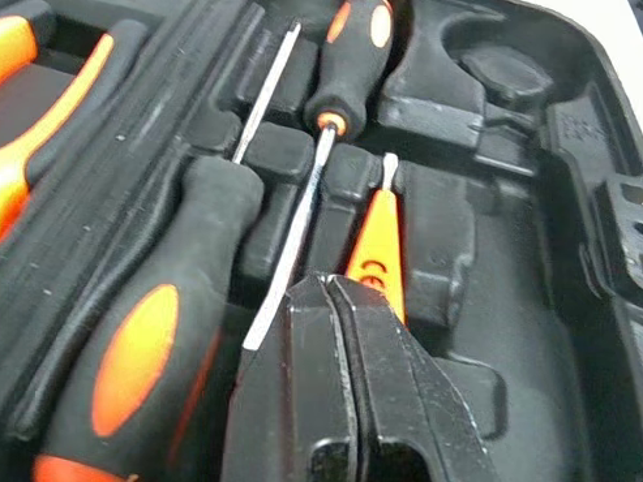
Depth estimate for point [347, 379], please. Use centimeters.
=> ~6.9 cm.
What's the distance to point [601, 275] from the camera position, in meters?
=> ~0.138 m.
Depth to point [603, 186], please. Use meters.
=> ~0.153 m.
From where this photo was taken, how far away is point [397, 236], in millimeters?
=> ~132 mm.
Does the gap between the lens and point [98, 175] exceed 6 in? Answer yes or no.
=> No.
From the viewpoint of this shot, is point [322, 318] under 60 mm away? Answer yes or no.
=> No.
